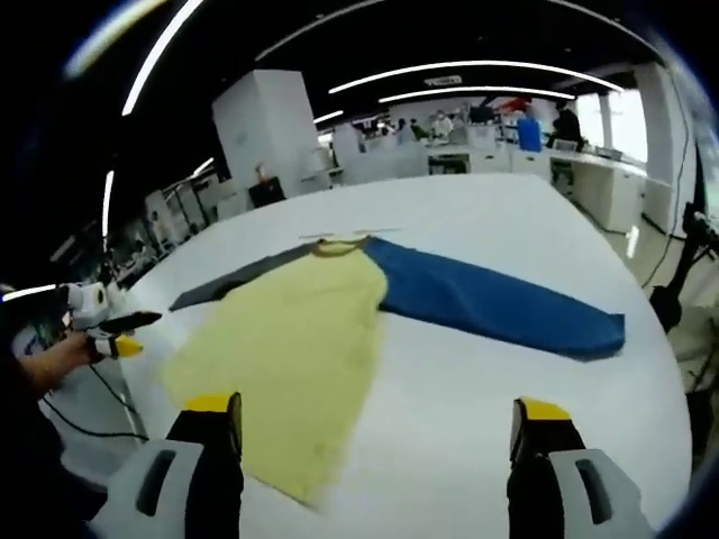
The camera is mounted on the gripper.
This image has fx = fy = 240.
Operator: How much distance separates the camera from point 462,210 (cm)?
Robot: 52.1 cm
Operator: In terms of distance to the camera, which is greater: point 421,270 or point 196,314?
Robot: point 196,314
Operator: Next: depth of point 545,195 minus depth of point 411,486. Measure in cm.
Robot: 40.1 cm
Operator: For this image, determine the depth of point 351,285. Measure in cm.
Robot: 34.1 cm
Operator: Camera distance of point 572,325 (cm)?
Robot: 18.8 cm
